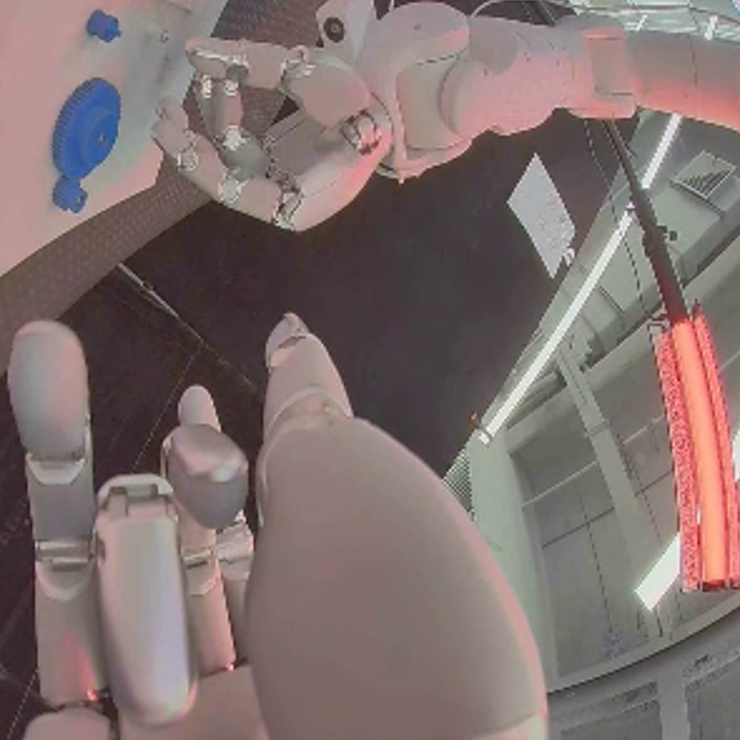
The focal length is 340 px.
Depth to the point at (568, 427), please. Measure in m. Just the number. 3.0
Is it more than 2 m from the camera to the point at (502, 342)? nope
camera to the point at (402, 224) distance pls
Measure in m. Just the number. 1.1
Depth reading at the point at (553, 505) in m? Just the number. 2.9
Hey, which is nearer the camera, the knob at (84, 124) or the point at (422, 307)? knob at (84, 124)
